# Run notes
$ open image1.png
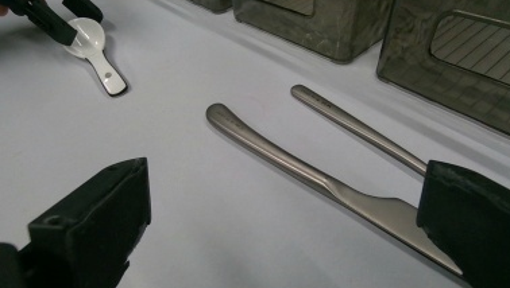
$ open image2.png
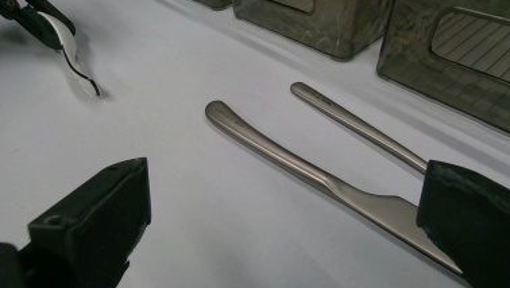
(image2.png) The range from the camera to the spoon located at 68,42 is 28 cm.
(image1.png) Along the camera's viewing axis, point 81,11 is 32 cm out.
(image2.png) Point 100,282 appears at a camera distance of 6 cm.
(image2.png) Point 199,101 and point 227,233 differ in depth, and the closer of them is point 227,233.
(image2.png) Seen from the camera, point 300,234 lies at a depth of 15 cm.
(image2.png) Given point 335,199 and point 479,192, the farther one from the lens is point 335,199.
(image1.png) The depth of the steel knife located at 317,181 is 17 cm.
